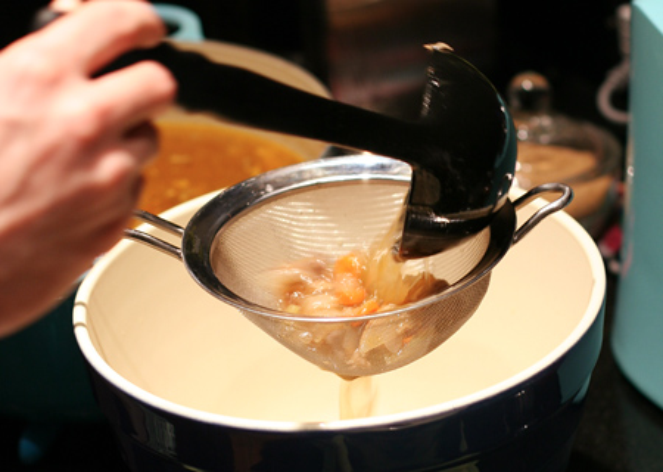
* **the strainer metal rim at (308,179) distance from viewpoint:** 0.661 m
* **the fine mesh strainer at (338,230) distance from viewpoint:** 0.690 m
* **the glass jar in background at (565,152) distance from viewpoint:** 0.867 m
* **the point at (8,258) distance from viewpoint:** 0.466 m
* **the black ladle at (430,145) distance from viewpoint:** 0.545 m
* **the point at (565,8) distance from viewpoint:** 1.032 m
